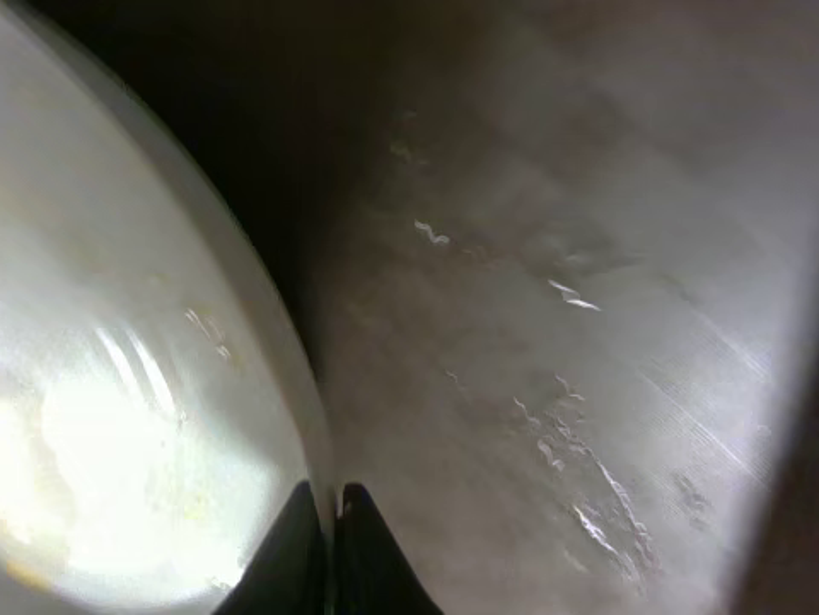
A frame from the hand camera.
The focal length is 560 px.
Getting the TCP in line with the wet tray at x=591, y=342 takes 0.044 meters to the right and 0.027 meters up.
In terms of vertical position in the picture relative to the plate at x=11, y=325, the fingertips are further down.
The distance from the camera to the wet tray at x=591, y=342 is 0.092 meters.
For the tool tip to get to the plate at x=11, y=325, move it 0.068 meters to the left, 0.019 meters up and 0.032 meters forward.
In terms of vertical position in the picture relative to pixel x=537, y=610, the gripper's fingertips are further up.
